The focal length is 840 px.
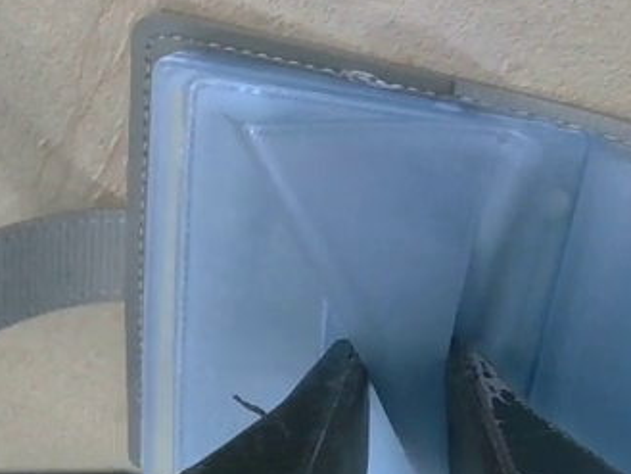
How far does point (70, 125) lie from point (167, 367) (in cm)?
5.2

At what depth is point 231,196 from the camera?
5.88 inches

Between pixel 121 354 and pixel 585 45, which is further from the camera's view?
pixel 121 354

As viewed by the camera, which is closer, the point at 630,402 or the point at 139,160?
the point at 630,402

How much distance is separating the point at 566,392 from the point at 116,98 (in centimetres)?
10.0

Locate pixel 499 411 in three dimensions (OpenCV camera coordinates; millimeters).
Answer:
(23, 22, 102)

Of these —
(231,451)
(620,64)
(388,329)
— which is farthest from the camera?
(388,329)

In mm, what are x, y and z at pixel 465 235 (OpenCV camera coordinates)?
(25, 0, 134)

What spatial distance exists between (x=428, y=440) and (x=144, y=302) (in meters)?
0.063

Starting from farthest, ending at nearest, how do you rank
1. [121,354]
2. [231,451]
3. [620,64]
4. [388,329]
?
[121,354]
[388,329]
[620,64]
[231,451]

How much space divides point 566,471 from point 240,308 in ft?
0.278

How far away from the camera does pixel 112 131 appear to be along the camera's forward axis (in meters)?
0.168

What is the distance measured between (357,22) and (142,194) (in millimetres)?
55

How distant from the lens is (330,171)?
0.457 ft

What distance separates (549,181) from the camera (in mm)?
128

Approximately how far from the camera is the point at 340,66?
0.143 m

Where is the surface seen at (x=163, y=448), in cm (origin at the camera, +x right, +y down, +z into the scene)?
(-3.1, 4.4, 18.2)

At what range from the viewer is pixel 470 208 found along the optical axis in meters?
0.133

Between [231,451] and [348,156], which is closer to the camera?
[231,451]

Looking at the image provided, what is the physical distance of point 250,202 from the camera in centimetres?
14.8

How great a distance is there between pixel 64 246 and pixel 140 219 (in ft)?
0.052

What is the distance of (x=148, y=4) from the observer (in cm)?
15.4

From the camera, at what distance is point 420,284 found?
0.459 ft
